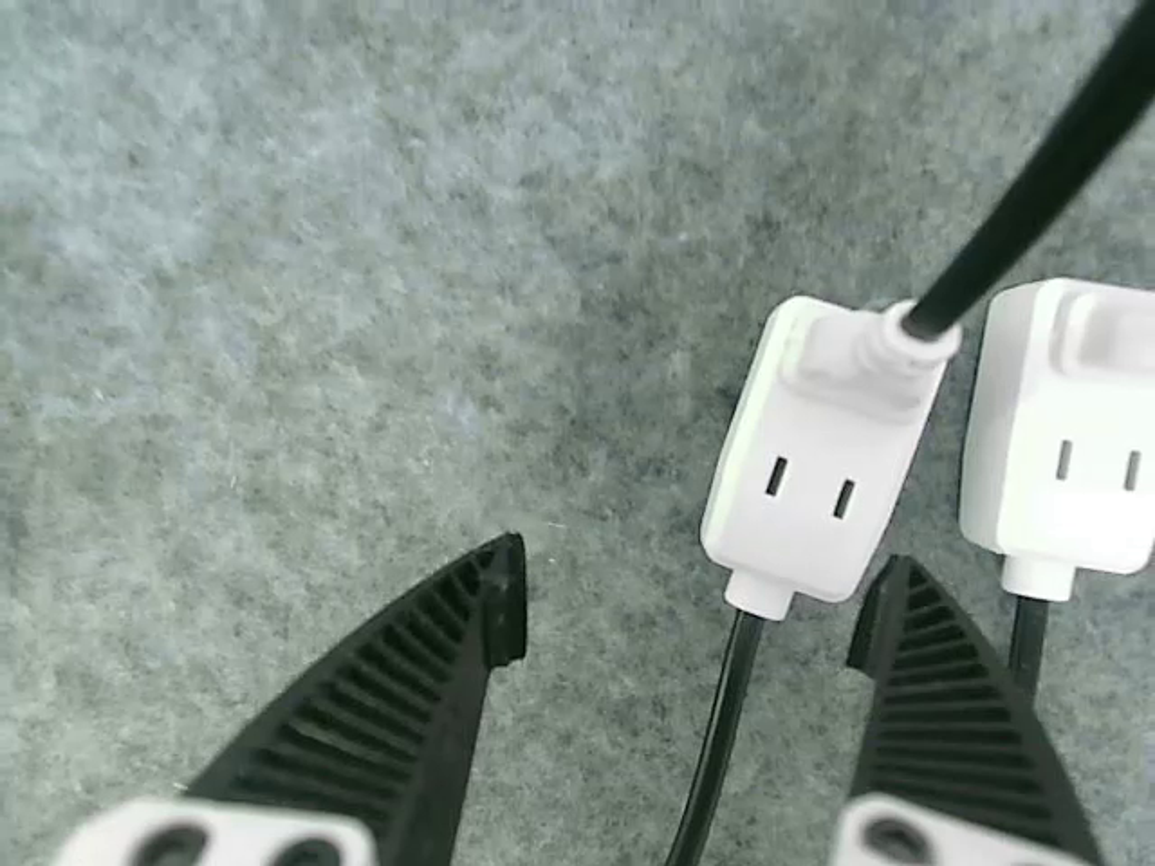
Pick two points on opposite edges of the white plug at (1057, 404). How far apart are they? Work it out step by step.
Physical size ≈ 5.8 cm
Edge pixels: (1057, 280), (1057, 599)
Size in pixels = 599 - 280 = 319 px
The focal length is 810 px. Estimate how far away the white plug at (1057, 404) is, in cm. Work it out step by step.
Distance from the camera = focal length · physical size / size in pixels = 810 · 5.8 / 319 = 14.7 cm
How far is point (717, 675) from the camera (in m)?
0.162
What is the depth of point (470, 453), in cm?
16.1
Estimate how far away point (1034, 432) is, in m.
0.142
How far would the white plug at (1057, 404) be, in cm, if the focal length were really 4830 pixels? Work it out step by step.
Distance from the camera = focal length · physical size / size in pixels = 4830 · 5.8 / 319 = 87.8 cm
